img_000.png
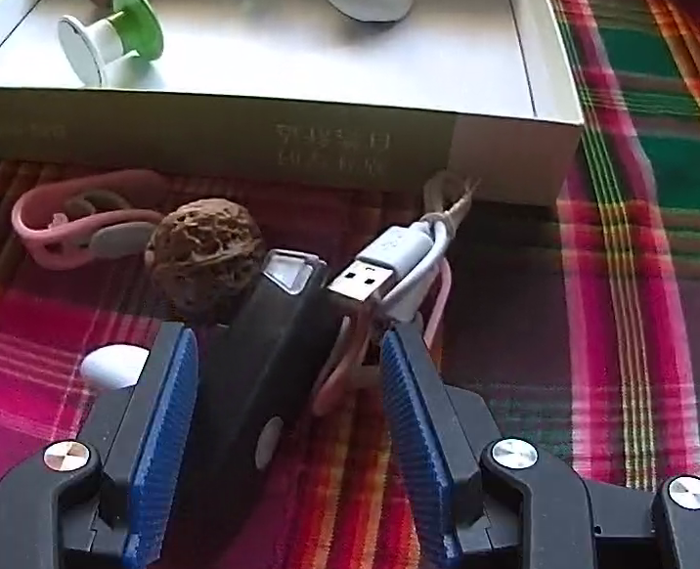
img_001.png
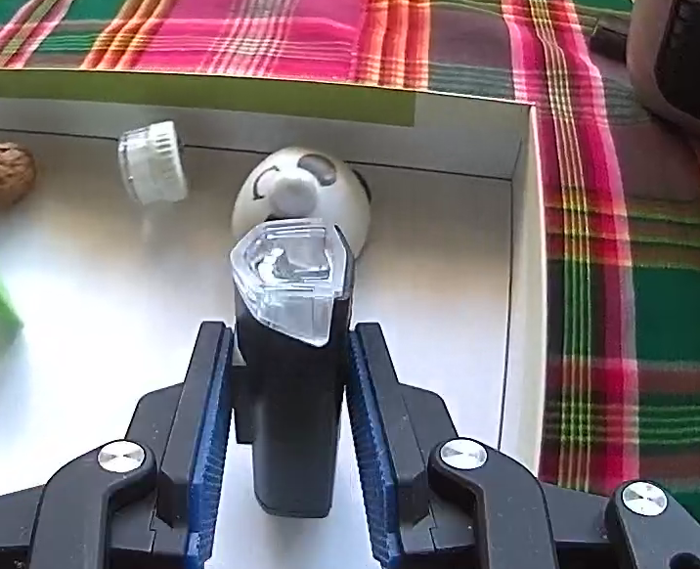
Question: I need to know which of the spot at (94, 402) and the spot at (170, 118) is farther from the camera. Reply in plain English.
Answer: Depth comparison of the spot at (94, 402) and the spot at (170, 118): the farther is the spot at (170, 118).

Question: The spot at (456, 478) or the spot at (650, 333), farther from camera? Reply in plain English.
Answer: Of the spot at (456, 478) and the spot at (650, 333), the camera is farther from the spot at (650, 333).

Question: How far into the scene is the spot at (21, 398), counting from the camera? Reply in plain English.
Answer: The spot at (21, 398) has a depth from the camera of 16.2 cm.

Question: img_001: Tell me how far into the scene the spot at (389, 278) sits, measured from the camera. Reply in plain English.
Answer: The camera is separated from the spot at (389, 278) by 18.3 cm.

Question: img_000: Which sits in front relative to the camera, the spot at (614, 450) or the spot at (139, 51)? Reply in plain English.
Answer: When the spot at (614, 450) and the spot at (139, 51) are compared by distance to the camera, the closer is the spot at (614, 450).

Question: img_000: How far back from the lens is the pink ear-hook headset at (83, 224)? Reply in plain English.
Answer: Looking through the camera, the pink ear-hook headset at (83, 224) is about 15.7 cm away.

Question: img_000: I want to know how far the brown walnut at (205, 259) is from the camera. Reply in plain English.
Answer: From the lens, the brown walnut at (205, 259) is about 14.5 cm away.

